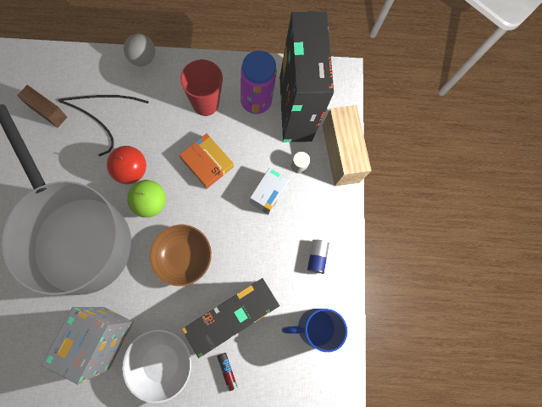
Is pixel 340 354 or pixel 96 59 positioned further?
pixel 96 59

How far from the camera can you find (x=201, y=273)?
0.81 m

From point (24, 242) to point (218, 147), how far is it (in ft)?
1.37

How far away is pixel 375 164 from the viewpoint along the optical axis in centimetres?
172.8

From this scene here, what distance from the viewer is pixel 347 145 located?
2.735 feet

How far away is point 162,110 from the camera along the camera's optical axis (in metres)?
0.91

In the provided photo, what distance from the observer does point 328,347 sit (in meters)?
0.77

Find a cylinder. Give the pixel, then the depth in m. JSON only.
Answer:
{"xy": [300, 162], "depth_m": 0.863}

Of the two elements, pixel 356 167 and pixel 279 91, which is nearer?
pixel 356 167

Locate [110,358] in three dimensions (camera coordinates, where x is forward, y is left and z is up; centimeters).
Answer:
(74.9, 28.9, -27.9)

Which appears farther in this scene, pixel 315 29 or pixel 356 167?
pixel 356 167

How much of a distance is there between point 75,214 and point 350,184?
1.859ft

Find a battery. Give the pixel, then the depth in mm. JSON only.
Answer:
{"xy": [227, 371], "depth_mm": 779}

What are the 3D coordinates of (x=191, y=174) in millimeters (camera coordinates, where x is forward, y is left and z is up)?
(881, 166, 61)

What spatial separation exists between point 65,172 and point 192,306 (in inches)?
15.14

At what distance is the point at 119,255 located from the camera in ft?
2.50

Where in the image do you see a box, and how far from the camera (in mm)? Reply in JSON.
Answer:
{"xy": [306, 75], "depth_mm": 712}

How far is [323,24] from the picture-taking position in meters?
0.74

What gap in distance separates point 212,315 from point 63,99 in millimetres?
571

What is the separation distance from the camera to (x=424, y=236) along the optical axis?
5.488 feet
